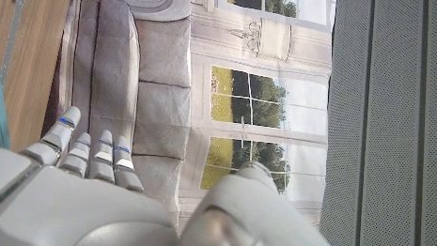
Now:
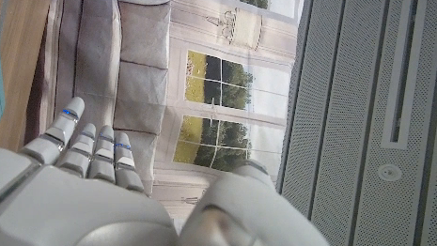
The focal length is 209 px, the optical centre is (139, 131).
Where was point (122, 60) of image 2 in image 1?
[141, 80]
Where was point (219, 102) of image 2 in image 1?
[250, 121]
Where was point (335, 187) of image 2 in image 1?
[387, 210]
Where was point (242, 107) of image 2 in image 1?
[277, 125]
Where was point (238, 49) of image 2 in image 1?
[266, 61]
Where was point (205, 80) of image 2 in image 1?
[232, 97]
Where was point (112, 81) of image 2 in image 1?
[130, 102]
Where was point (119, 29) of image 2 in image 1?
[137, 48]
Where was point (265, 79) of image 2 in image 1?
[300, 92]
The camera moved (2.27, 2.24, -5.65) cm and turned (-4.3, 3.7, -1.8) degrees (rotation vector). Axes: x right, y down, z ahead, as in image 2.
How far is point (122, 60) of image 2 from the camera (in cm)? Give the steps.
In image 1: (141, 80)
Lens distortion: small, but non-square pixels can throw off triangulation
Depth by eye ≈ 59.7 cm
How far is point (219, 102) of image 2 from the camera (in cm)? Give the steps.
In image 1: (250, 121)
Lens distortion: small
Without the rotation = (250, 121) rotated by (4.3, -3.7, 1.8) degrees = (234, 109)
Shift in x = 234 - 219 = 15 px
Pixels from centre = 234 - 139 = 95 px
Depth = (focal length × move right - pixels from centre × move ahead) / shift = (209 × 2.27 - 95 × (-5.65)) / 15 = (474.43 - (-536.75)) / 15 = 1011.18 / 15 = 67.4 cm
